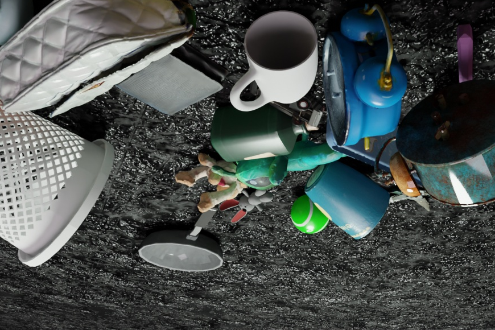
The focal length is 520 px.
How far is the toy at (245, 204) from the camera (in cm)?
89.4
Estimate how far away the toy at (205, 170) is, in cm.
80.0
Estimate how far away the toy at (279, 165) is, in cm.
71.7
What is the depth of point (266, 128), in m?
0.628
